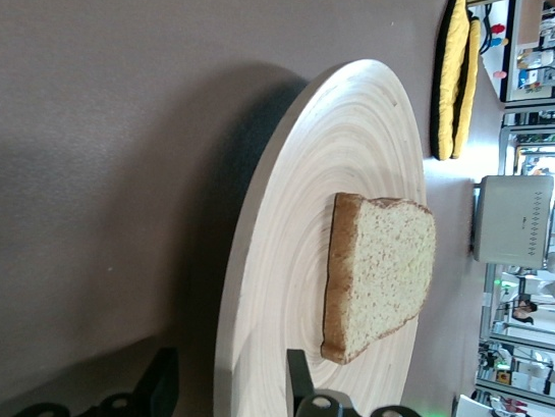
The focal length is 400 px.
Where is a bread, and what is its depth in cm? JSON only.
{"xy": [379, 266], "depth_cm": 29.3}
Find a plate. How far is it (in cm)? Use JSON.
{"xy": [333, 192], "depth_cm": 26.2}
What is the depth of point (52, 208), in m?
0.128
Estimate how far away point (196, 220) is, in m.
0.183
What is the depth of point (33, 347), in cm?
12.6
